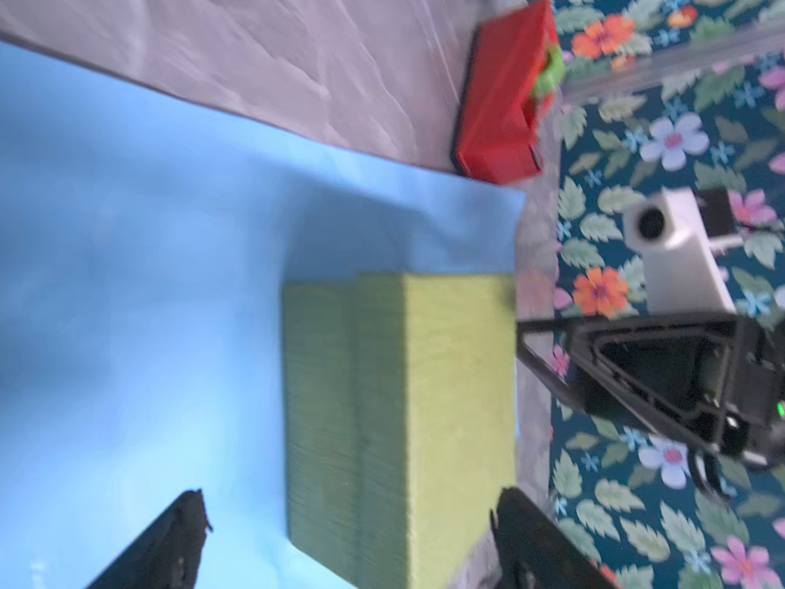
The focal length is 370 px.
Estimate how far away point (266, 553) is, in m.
0.180
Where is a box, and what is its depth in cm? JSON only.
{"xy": [396, 423], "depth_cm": 14.5}
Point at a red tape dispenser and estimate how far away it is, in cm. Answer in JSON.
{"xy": [507, 94], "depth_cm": 32.1}
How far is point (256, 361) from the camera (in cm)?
17.4
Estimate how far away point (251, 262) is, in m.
0.171
